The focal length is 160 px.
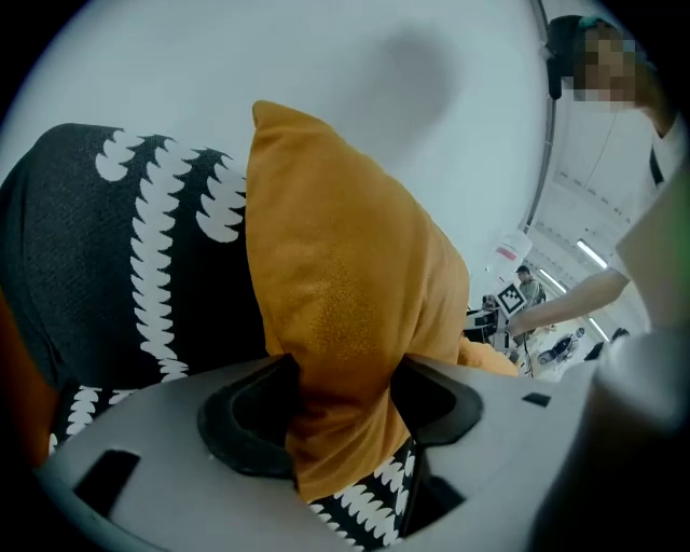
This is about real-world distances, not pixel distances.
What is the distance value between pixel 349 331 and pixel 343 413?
0.049m

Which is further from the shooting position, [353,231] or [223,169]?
[223,169]

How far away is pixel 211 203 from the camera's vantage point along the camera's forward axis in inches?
4.90

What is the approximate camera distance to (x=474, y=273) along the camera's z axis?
47.31 inches

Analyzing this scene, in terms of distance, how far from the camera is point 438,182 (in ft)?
1.260

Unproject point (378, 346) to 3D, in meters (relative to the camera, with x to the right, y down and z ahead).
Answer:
(0.015, 0.032, 0.071)

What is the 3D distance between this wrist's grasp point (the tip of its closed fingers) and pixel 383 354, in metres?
0.043

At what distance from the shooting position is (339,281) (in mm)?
73

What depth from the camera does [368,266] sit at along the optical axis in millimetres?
75

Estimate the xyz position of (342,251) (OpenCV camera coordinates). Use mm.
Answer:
(-2, -12, 74)

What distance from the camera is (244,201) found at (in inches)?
5.74

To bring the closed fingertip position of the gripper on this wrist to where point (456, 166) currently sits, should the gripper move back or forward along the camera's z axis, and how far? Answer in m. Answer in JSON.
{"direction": "forward", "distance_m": 0.265}

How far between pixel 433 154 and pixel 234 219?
17.89 inches

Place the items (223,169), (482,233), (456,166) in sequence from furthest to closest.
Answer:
(482,233), (456,166), (223,169)

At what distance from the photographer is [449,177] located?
38.9cm

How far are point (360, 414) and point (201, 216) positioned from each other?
0.678 ft

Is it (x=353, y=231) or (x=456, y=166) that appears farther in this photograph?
(x=456, y=166)

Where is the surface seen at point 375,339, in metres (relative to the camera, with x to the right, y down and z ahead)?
(0.014, 0.028, 0.072)

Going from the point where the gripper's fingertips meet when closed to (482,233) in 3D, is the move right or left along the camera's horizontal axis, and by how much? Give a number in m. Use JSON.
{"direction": "right", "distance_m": 0.826}

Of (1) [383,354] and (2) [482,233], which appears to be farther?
(2) [482,233]

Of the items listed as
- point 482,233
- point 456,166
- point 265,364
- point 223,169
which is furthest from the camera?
point 482,233

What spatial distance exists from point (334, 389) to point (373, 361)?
0.081 ft

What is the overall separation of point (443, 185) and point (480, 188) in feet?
0.971

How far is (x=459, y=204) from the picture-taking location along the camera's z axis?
49.4 cm

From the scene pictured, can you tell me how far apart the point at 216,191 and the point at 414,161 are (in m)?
0.391

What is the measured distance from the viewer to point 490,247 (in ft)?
3.572

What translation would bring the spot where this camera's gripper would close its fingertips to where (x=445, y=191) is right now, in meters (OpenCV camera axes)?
(0.298, -0.318, 0.308)
